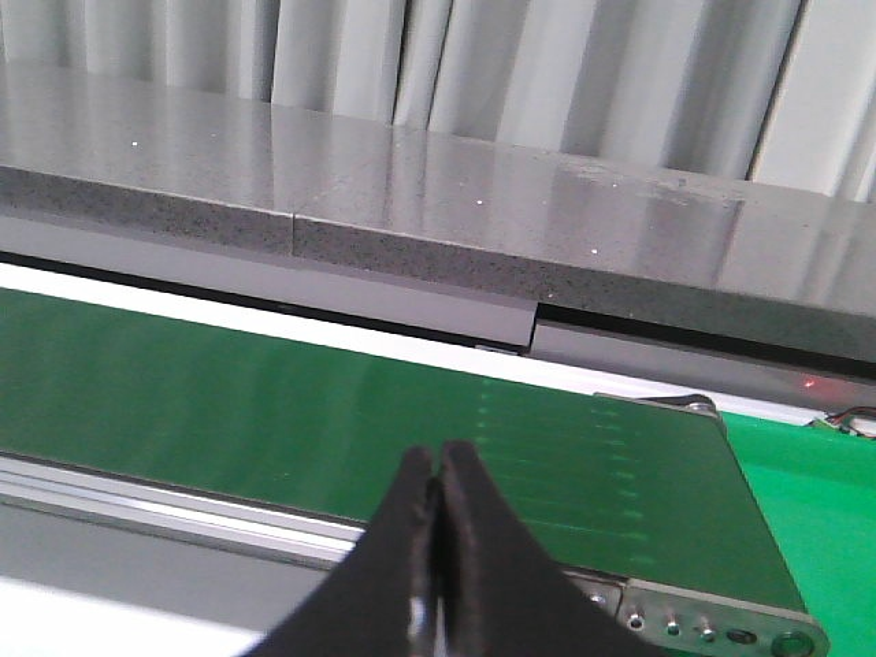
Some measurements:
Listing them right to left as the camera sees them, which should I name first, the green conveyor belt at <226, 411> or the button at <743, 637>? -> the button
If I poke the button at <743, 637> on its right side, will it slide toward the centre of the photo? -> yes
